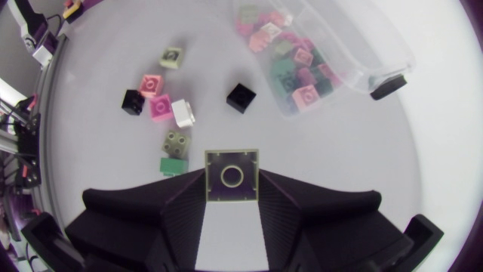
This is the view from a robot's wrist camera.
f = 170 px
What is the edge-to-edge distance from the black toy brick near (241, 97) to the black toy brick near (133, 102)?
Approx. 13 centimeters.
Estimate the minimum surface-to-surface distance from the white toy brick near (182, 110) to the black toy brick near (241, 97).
Approx. 5 centimeters.
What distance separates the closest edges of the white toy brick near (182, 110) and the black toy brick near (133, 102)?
Approx. 6 centimeters.
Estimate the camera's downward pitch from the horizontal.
Approx. 75°.
